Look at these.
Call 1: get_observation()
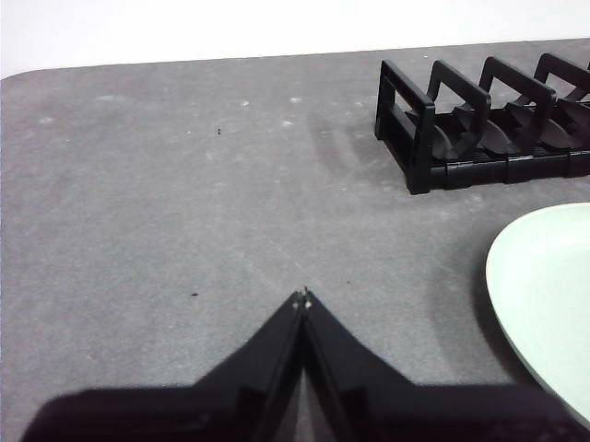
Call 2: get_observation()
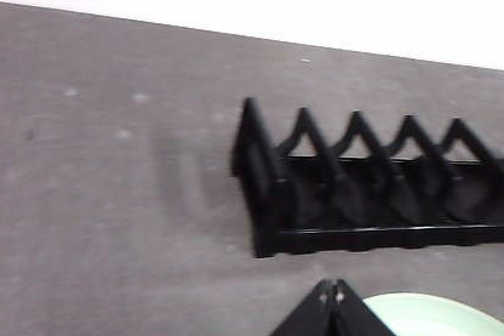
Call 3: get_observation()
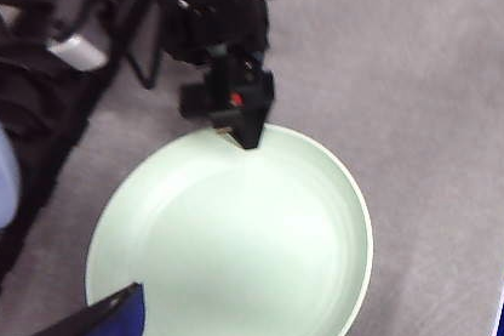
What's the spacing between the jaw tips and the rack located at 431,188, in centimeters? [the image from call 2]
Approximately 38.2 cm
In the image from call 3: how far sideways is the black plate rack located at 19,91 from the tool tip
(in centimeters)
25.2 cm left
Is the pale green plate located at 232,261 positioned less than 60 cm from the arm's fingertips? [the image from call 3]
Yes
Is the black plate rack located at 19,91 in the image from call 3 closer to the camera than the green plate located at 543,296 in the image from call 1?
No
